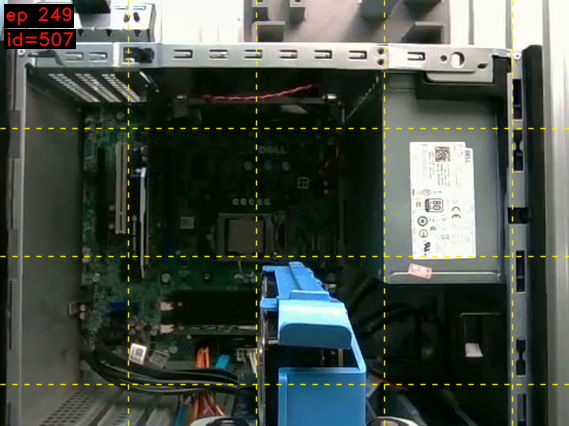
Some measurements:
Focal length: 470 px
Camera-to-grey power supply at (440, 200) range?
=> 0.308 m
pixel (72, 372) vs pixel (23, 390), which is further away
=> pixel (72, 372)
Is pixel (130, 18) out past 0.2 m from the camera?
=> yep
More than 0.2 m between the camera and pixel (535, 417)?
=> yep
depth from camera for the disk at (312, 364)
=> 0.115 m
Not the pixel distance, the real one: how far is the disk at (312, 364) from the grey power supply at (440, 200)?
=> 0.220 m
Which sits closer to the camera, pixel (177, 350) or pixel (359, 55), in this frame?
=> pixel (359, 55)
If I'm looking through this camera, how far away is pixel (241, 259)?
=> 0.435 m
